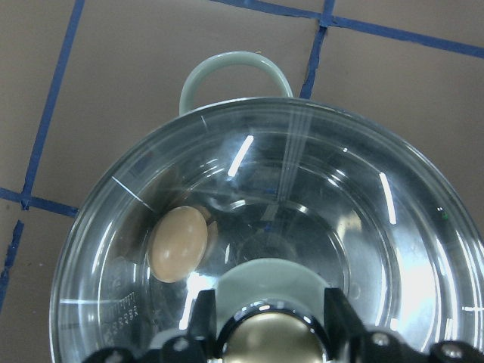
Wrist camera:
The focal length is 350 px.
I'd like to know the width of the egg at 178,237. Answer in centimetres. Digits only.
4.0
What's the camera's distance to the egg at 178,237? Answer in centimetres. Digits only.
25.2
